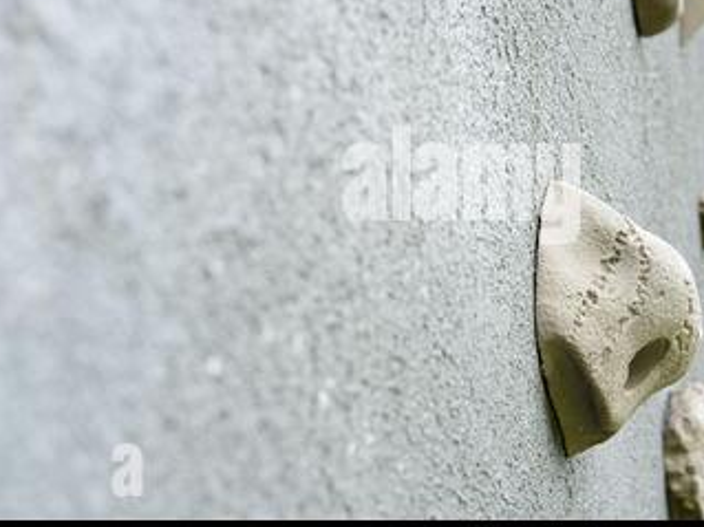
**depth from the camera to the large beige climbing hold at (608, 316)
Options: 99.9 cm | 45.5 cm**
99.9 cm

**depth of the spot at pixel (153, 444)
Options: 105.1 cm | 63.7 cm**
63.7 cm

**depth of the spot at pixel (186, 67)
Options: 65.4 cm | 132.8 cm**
65.4 cm

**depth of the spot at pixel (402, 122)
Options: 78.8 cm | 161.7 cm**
78.8 cm

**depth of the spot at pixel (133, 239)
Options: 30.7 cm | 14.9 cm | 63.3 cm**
63.3 cm

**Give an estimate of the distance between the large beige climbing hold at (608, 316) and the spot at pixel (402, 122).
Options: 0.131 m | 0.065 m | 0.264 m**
0.264 m

